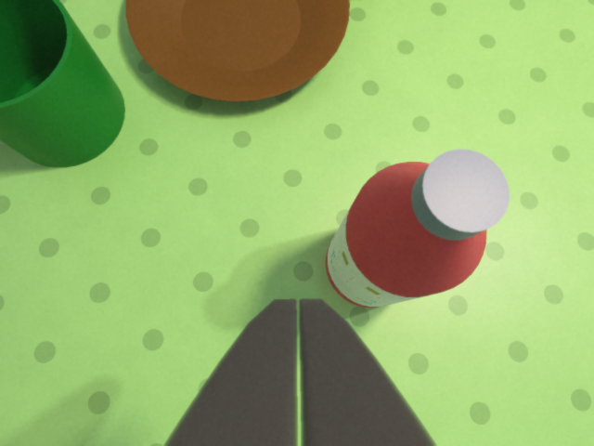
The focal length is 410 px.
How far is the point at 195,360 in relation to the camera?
27.8 cm

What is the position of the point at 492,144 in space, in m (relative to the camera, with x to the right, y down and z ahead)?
(0.155, -0.062, 0.326)

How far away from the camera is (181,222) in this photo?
0.30 metres

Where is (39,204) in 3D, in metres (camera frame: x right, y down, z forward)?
(-0.189, -0.013, 0.301)

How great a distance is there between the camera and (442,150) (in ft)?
1.06

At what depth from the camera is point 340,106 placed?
1.082 feet

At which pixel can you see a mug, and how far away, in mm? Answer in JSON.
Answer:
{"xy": [66, 99], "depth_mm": 251}

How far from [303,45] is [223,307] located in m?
0.21

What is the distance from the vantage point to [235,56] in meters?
0.33

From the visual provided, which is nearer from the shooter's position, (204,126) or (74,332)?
(74,332)

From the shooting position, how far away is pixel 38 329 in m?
0.28

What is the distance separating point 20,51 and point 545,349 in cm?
43.2

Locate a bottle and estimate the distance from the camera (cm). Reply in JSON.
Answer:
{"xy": [413, 229], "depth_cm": 15.8}

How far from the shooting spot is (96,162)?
31.0cm

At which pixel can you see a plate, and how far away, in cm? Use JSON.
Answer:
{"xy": [238, 43], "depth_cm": 33.6}

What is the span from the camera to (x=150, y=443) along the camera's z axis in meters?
0.26

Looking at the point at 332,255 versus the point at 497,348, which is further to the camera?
the point at 497,348

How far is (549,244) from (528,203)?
35 mm

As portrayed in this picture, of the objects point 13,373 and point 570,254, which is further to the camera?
point 570,254

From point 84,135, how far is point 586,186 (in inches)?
14.78
